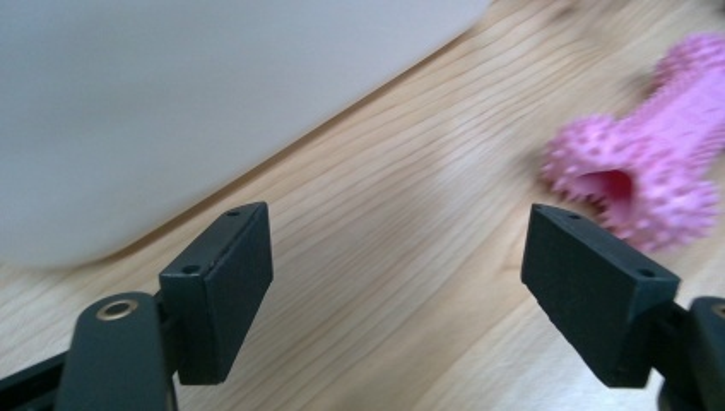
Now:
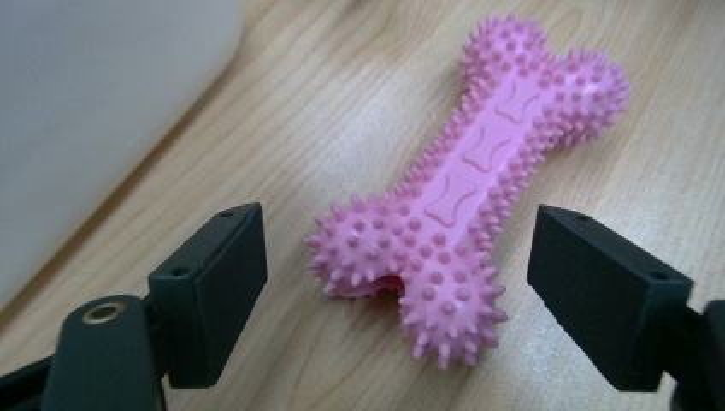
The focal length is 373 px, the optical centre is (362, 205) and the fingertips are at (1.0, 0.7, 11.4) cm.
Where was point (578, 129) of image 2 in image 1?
out of view
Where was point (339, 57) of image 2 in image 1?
[546, 46]
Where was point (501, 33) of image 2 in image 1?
[710, 43]
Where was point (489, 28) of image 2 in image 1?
[696, 40]
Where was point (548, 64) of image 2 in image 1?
out of view
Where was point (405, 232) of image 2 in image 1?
[638, 143]
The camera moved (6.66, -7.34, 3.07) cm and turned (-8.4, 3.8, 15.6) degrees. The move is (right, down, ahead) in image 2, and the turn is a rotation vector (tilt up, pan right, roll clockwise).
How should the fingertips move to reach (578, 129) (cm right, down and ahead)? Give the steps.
Same point in image 1: out of view, so can't triangulate
Estimated depth ≈ 11.9 cm
Right of the camera = (x − centre x) × depth / focal length = (578 − 362) × 11.9 / 373 = 6.9 cm
Down from the camera = (y − centre y) × depth / focal length = (129 − 205) × 11.9 / 373 = -2.4 cm
Offset = (right, down, depth) − fingertips = (6.9, -2.4, 11.9) − (1.0, 0.7, 11.4) = (5.9, -3.1, 0.5) cm
Between the fingers? no
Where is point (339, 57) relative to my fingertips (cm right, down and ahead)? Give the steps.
Same point in image 1: (546, 46)
Lens distortion: small
Corrected for the turn = (546, 46) rotated by (8.4, -3.8, -15.6) degrees = (471, -62)
Disparity in x = 471 − 339 = 132 px
Pixels from centre = 471 − 362 = 109 px
Depth = (focal length × move right − pixels from centre × move ahead) / disparity = (373 × 6.66 − 109 × 3.07) / 132 = (2484.18 − 334.63) / 132 = 2149.55 / 132 = 16.3 cm
Right of the camera = (x − centre x) × depth / focal length = (339 − 362) × 16.3 / 373 = -1.0 cm
Down from the camera = (y − centre y) × depth / focal length = (57 − 205) × 16.3 / 373 = -6.5 cm
Offset = (right, down, depth) − fingertips = (-1.0, -6.5, 16.3) − (1.0, 0.7, 11.4) = (-2.0, -7.2, 4.9) cm
Between the fingers? no
